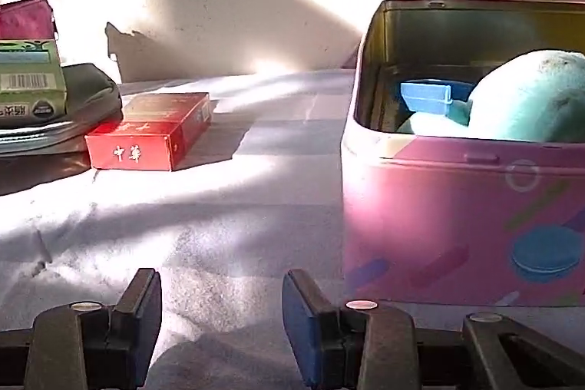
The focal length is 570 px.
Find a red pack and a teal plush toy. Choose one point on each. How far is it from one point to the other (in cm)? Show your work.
Red pack: pixel (158, 128), depth ≈ 35.1 cm
Teal plush toy: pixel (542, 97), depth ≈ 18.6 cm
Offset across the image ≈ 15.8 cm
Depth offset = 35.1 - 18.6 = 16.5 cm
Straight-line distance = sqrt(offset across the image^2 + depth offset^2) = sqrt(15.8^2 + 16.5^2) = 22.8 cm
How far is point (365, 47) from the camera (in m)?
0.307
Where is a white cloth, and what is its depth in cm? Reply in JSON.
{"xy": [9, 239], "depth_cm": 29.1}
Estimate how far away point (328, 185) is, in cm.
31.2
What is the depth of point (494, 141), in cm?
17.7
